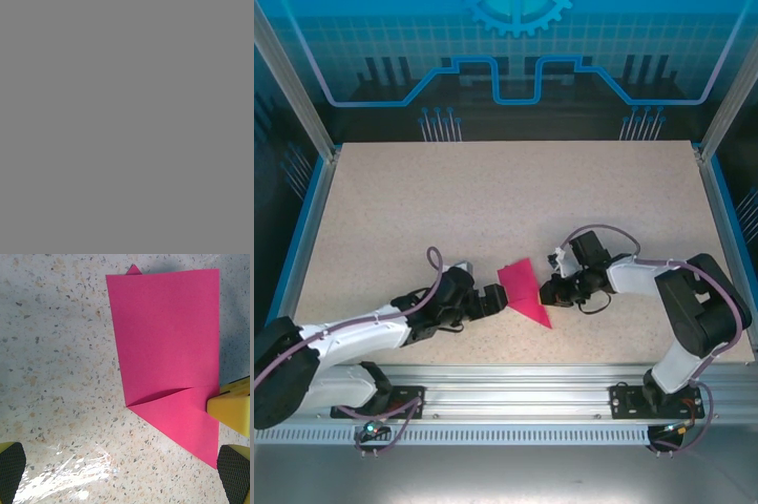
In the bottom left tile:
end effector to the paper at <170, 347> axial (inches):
4
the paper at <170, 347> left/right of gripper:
right
